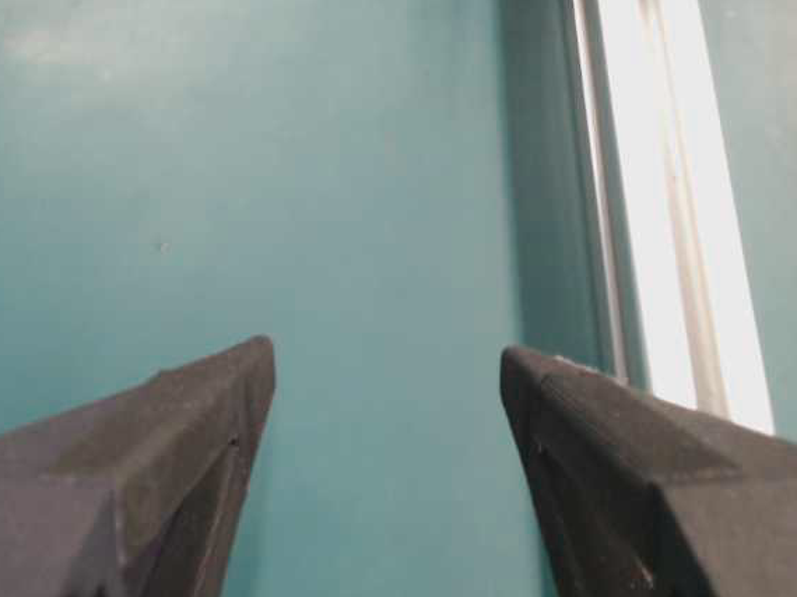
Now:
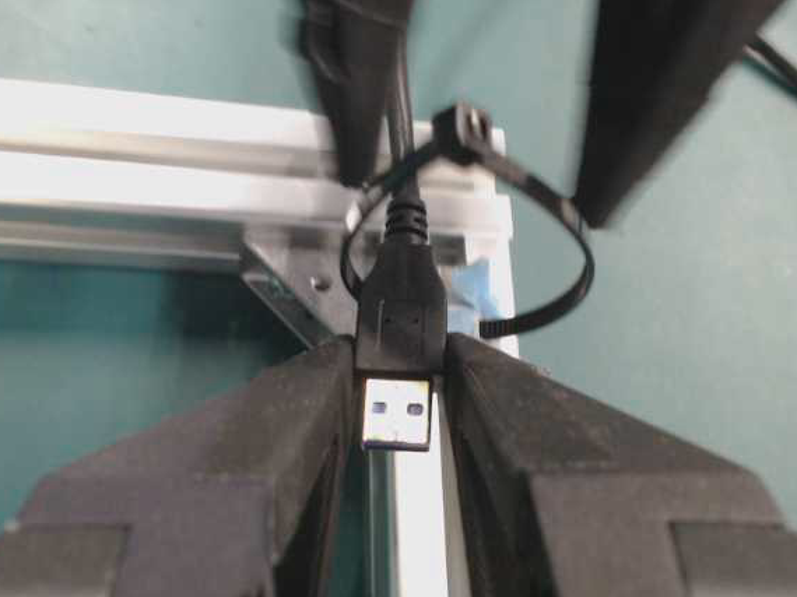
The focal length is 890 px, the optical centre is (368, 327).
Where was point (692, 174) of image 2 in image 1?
out of view
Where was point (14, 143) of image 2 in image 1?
out of view
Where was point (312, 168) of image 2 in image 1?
out of view
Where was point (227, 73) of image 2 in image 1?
out of view
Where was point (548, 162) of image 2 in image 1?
out of view
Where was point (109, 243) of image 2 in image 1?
out of view
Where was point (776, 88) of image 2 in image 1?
out of view
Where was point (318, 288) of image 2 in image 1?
out of view
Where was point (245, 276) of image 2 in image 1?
out of view
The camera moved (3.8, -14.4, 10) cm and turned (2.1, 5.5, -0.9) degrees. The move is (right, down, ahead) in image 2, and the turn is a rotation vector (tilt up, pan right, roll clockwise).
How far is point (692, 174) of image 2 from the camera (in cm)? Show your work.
Same point in image 1: out of view, so can't triangulate
Depth: about 25.8 cm
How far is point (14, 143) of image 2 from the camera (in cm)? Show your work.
Same point in image 1: out of view, so can't triangulate
Depth: about 18.7 cm
